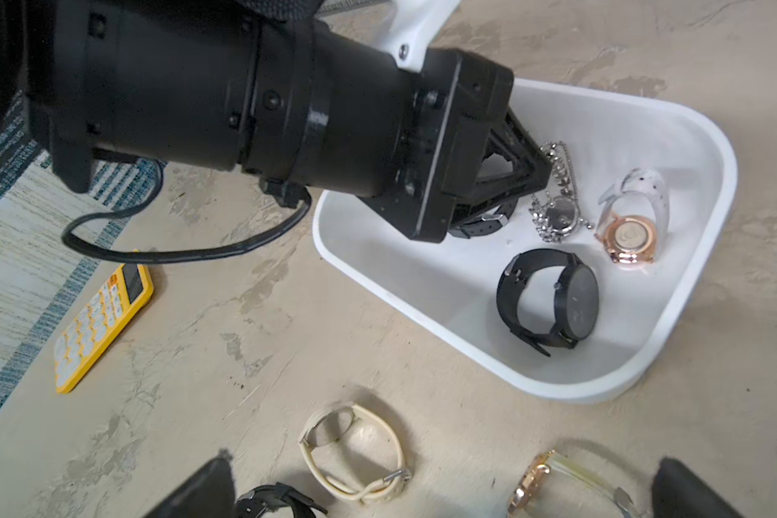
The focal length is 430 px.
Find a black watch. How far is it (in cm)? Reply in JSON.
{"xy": [575, 297], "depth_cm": 24.1}
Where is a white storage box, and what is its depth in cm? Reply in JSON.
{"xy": [617, 131], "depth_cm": 26.7}
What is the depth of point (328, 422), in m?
0.29
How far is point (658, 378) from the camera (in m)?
0.23
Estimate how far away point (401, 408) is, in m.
0.29
